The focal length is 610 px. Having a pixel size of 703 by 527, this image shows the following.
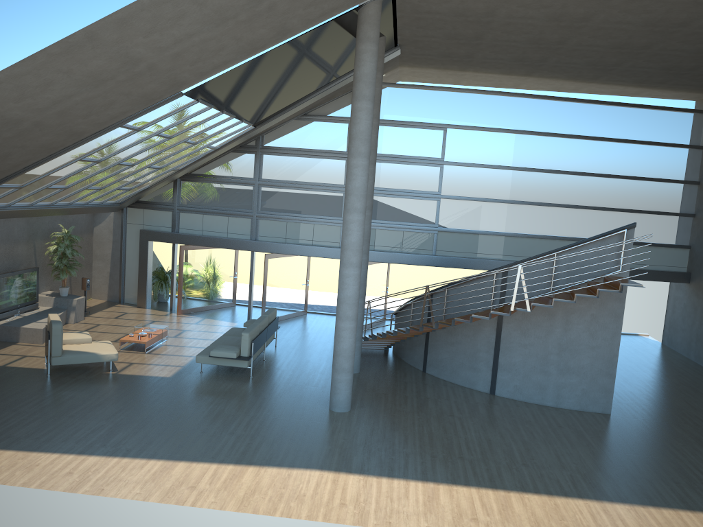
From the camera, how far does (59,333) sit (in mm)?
11196

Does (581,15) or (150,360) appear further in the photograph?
(150,360)

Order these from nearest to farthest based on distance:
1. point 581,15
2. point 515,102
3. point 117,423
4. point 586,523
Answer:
point 586,523
point 117,423
point 581,15
point 515,102

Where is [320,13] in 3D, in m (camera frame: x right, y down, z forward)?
(-0.48, -3.87, 9.41)

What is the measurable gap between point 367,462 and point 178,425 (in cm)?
305

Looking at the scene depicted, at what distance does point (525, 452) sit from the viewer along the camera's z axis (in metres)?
9.46

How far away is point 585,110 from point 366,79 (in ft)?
29.2

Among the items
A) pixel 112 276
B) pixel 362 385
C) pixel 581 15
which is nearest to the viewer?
pixel 581 15

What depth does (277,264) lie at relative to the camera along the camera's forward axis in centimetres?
1694

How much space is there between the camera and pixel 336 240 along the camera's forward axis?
1664 centimetres

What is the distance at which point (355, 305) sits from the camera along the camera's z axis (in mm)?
10406

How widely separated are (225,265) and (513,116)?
30.5 feet

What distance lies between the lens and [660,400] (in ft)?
41.5

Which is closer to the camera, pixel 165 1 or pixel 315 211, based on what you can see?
pixel 165 1

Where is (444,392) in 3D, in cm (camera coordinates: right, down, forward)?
(185, 256, 1211)

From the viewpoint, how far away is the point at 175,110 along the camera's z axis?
10.9 m

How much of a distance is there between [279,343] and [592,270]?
7.44 metres

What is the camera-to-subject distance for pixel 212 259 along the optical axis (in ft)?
58.9

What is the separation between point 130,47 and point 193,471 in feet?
18.1

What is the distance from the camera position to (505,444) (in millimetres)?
9698

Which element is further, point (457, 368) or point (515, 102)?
point (515, 102)

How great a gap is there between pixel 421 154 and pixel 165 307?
8664mm

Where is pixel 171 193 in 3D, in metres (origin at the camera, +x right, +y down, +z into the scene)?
(-5.15, -2.01, 17.39)
